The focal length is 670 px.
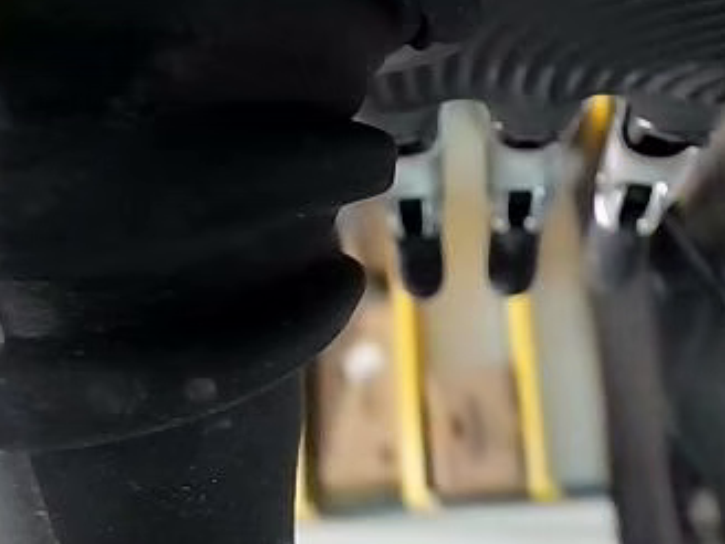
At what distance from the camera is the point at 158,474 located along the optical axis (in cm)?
6.9

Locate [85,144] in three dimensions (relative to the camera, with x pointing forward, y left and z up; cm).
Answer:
(5.3, 2.0, 0.9)

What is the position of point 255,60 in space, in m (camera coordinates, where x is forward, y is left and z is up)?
(0.056, 0.008, 0.016)

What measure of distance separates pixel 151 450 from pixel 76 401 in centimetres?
1.0

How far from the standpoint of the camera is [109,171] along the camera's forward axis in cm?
5.5

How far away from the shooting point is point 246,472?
0.07 metres

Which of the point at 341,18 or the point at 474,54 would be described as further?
the point at 474,54

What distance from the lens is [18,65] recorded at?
4.8cm

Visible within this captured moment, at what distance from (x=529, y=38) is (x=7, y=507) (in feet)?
0.24

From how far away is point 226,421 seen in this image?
0.07m

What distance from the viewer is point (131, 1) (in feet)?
0.16

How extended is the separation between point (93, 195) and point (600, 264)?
13.2 cm

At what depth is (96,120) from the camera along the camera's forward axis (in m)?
0.05

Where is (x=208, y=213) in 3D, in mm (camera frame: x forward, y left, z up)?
(60, 13, 5)

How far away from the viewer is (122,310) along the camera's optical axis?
6.4 centimetres

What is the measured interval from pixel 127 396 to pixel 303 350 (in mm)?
18

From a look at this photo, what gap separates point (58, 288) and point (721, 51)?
7.6 centimetres

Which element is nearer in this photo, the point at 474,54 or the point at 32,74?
the point at 32,74

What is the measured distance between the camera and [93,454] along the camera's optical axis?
0.07 m

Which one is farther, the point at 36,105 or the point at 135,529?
the point at 135,529
